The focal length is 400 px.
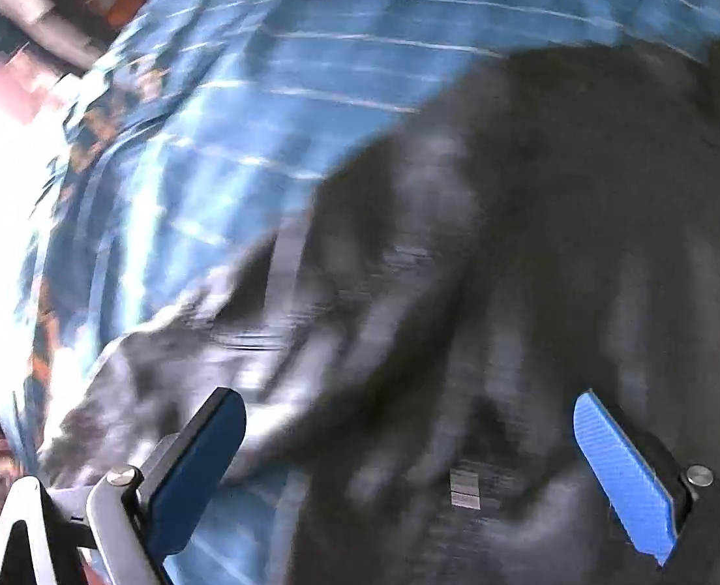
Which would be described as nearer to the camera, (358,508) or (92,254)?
(358,508)

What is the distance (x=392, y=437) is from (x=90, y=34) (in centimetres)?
164.9

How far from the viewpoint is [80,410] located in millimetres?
312

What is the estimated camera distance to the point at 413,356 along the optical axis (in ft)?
0.728

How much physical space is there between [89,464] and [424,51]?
49.0 centimetres

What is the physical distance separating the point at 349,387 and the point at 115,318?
0.284 metres

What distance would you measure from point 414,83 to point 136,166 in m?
0.322

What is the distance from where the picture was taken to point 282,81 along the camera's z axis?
0.349 metres

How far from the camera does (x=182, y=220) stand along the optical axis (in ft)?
1.155

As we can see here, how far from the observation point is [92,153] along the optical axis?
0.428 meters

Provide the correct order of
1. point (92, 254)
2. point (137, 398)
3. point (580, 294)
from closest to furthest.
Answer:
point (580, 294) → point (137, 398) → point (92, 254)

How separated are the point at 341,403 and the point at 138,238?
0.289m

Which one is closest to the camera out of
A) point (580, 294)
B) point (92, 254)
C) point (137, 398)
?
point (580, 294)

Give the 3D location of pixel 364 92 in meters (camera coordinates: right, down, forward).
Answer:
(0.001, -0.169, 0.313)

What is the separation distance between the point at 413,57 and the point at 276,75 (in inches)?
5.49

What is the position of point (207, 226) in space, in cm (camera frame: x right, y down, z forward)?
(-13.6, -5.6, 33.8)

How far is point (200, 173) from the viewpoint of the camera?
1.172ft

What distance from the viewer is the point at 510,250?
0.224 metres

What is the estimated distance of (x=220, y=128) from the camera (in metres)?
0.363

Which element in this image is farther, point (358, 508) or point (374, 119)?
point (374, 119)

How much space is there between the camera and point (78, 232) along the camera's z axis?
0.409 metres

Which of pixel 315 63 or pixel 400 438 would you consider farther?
pixel 315 63

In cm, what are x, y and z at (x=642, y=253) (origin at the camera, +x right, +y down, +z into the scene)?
(17.1, -2.1, 20.0)
